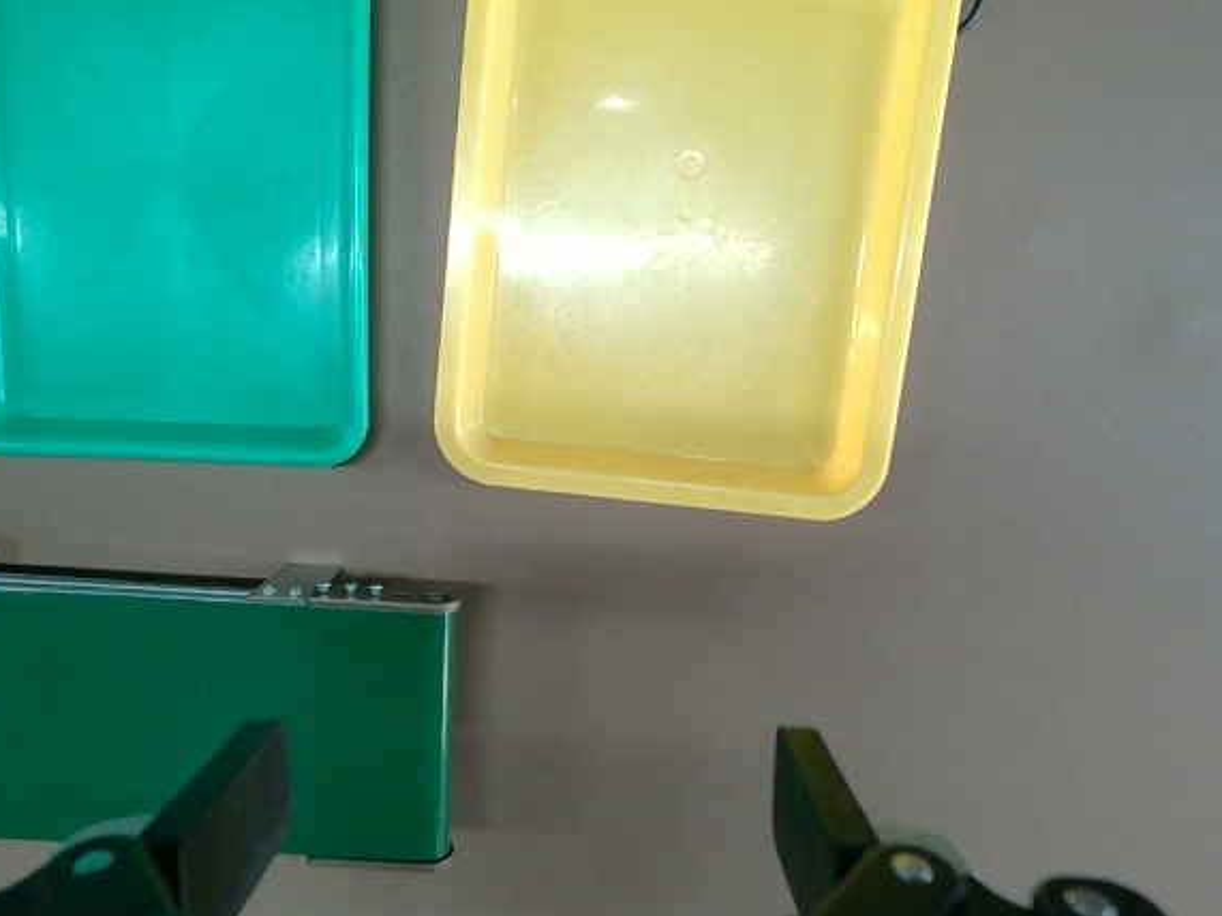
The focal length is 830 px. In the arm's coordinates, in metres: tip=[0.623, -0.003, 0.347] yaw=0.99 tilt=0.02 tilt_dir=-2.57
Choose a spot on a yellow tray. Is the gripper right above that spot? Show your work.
Yellow tray: pixel (700, 140)
Going straight down, the gripper lands at: (581, 487)
Gap right in the picture ≈ 0.071 m
Gap up in the picture ≈ 0.201 m
Picture right, in the arm's axes = (cos(yaw), sin(yaw)) = (cos(0.99), sin(0.99)) = (0.549, 0.836)
Picture up, in the arm's axes = (-sin(yaw), cos(yaw)) = (-0.836, 0.549)
Move = gap right × picture right + gap up × picture up = 0.071 × (0.549, 0.836) + 0.201 × (-0.836, 0.549) = (-0.129, 0.170) m
Goal = tip + move = (0.623, -0.003) + (-0.129, 0.170) = (0.494, 0.167) m
Distance to move = √((-0.129)² + 0.170²) = 0.213 m
Lined up (within 0.02 m)? 0.213 ≥ 0.02, so no
